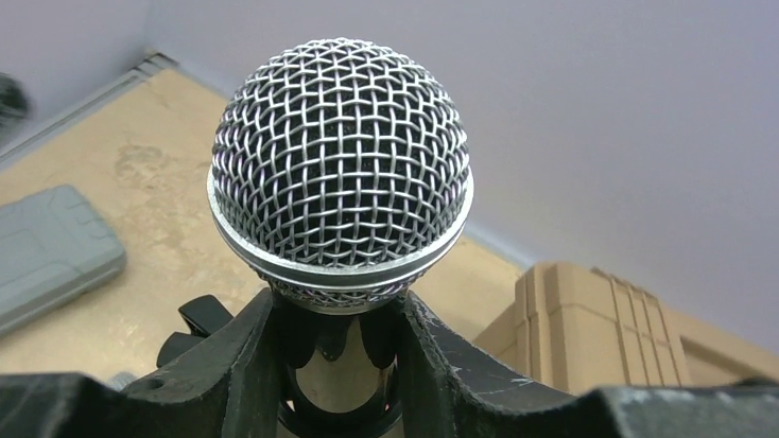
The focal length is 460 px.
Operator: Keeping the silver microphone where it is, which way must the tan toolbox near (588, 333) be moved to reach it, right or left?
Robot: left
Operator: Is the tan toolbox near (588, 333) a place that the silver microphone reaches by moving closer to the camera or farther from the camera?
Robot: farther
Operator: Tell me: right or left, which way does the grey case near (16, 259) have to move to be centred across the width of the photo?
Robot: right
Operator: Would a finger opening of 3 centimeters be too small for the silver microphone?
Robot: yes
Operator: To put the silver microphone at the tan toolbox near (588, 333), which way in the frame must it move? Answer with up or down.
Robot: down
